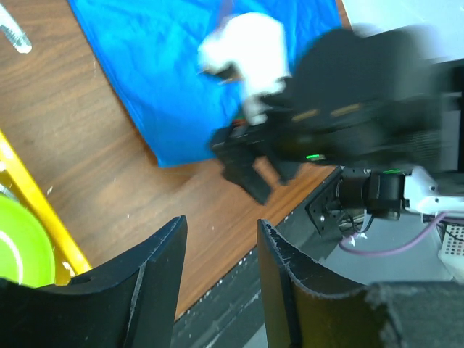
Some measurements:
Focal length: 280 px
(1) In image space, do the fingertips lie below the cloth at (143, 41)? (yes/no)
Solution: yes
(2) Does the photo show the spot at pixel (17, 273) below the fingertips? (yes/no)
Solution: yes
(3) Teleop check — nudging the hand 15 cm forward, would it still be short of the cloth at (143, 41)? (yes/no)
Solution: yes
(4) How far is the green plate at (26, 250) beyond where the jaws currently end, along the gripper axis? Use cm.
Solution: approximately 3.0 cm
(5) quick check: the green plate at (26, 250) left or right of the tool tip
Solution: left
